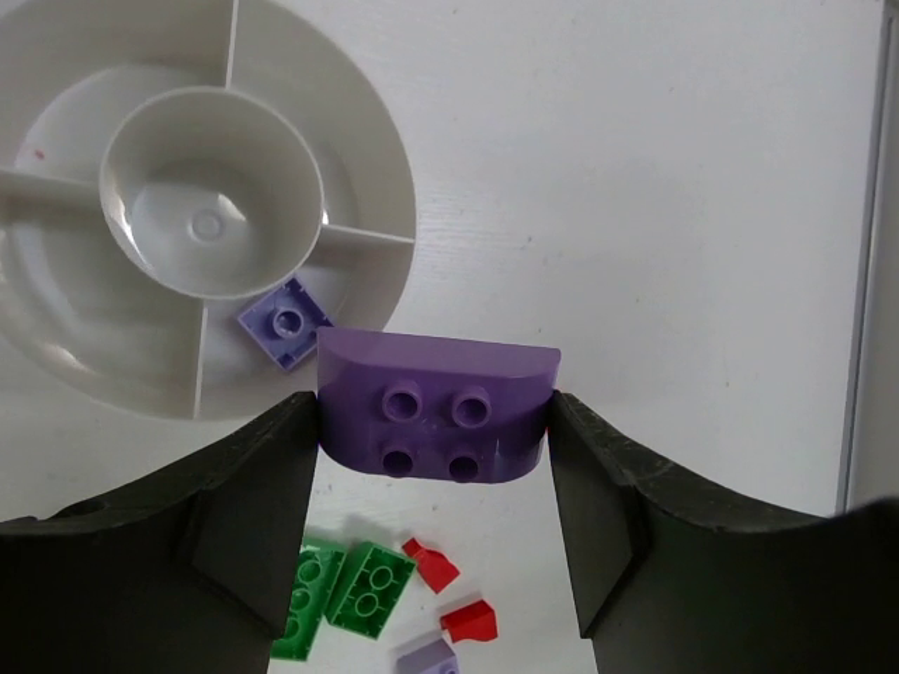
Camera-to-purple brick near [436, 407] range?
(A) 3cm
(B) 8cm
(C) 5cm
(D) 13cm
D
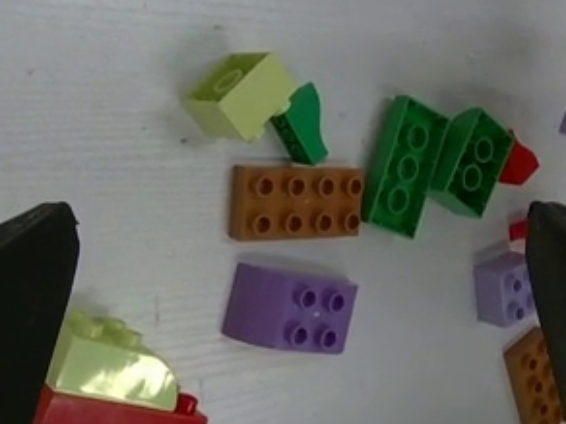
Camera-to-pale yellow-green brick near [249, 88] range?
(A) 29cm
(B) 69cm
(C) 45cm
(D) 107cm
A
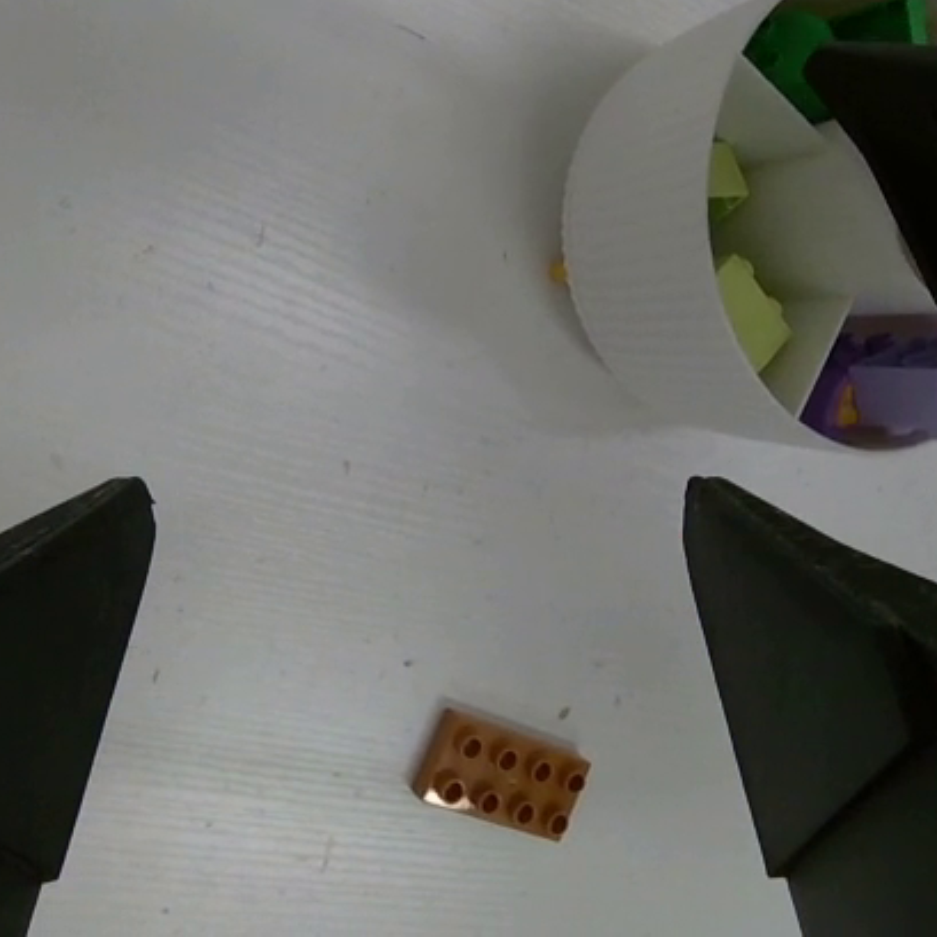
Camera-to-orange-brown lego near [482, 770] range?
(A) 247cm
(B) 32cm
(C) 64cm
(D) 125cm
B
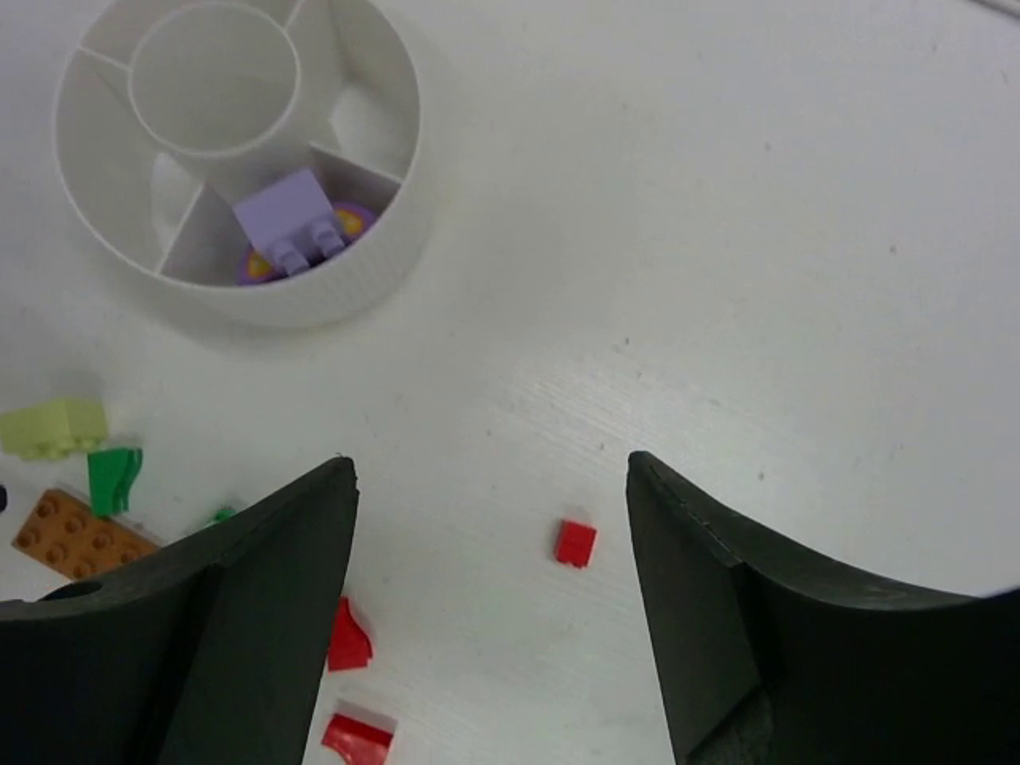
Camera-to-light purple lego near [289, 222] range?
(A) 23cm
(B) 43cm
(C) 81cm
A
